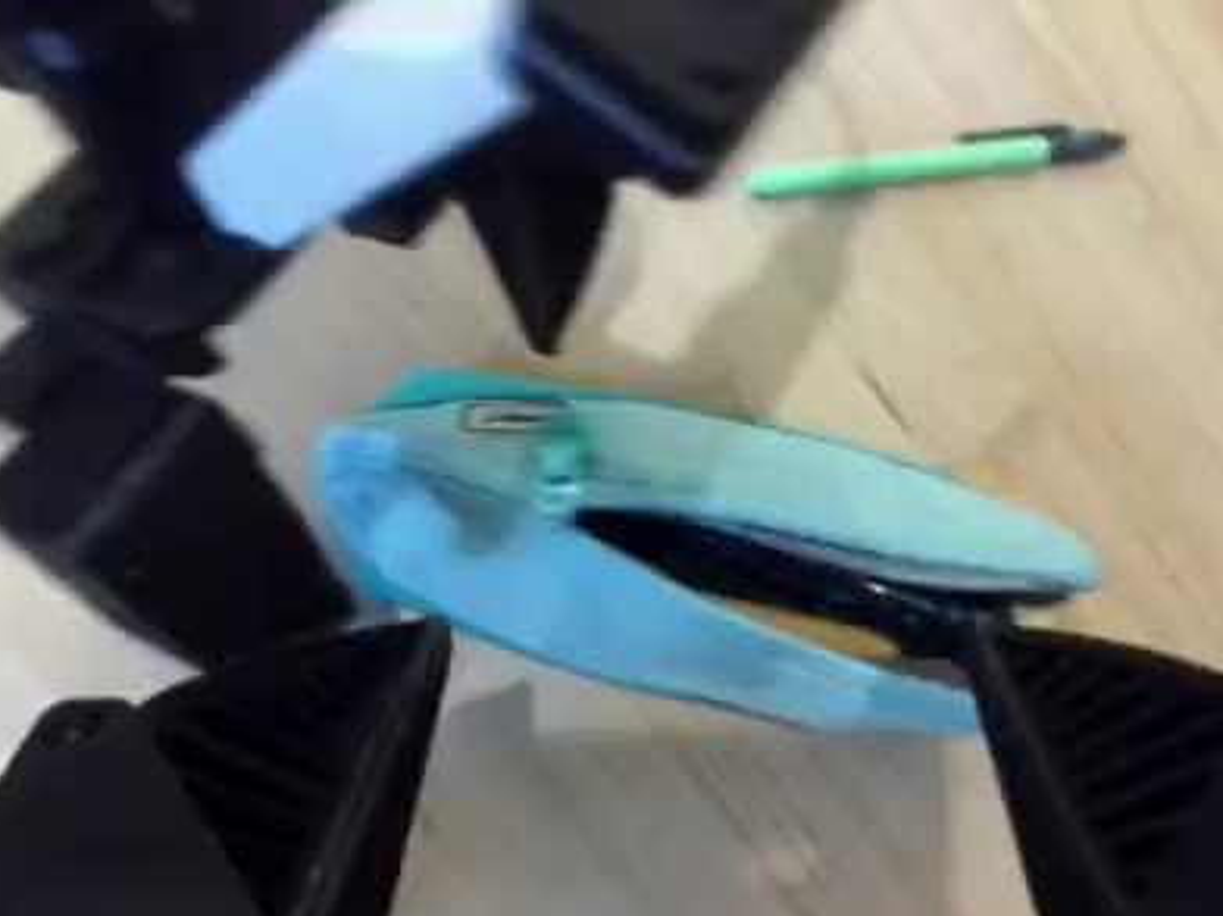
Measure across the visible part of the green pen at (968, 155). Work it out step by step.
Actual span ~ 14.4 cm
Edges: (748, 182), (1120, 137)
Span in the image = sqrt((1120 - 748)**2 + (182 - 137)**2) = 375 px
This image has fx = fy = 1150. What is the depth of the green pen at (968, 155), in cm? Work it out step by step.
Distance = focal length * actual span / span in the image = 1150 * 14.4 / 375 = 44.2 cm
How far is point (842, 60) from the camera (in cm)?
42.4
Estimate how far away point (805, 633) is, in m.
0.350
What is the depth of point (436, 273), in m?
0.391
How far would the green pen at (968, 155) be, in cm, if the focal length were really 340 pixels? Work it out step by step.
Distance = focal length * actual span / span in the image = 340 * 14.4 / 375 = 13.1 cm
